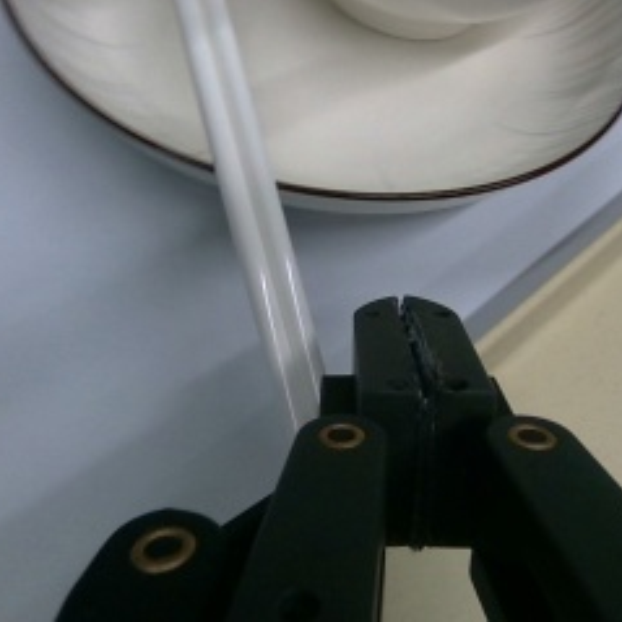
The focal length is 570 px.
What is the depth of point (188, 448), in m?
0.13
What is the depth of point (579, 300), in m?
0.16
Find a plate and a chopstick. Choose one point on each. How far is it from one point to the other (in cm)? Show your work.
Plate: pixel (415, 123), depth ≈ 16.9 cm
Chopstick: pixel (245, 180), depth ≈ 10.3 cm
Offset across the image ≈ 5.0 cm
Depth offset = 16.9 − 10.3 = 6.6 cm
Total distance = √(offset across the image² + depth offset²) = √(5.0² + 6.6²) = 8.3 cm
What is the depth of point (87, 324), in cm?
13.6
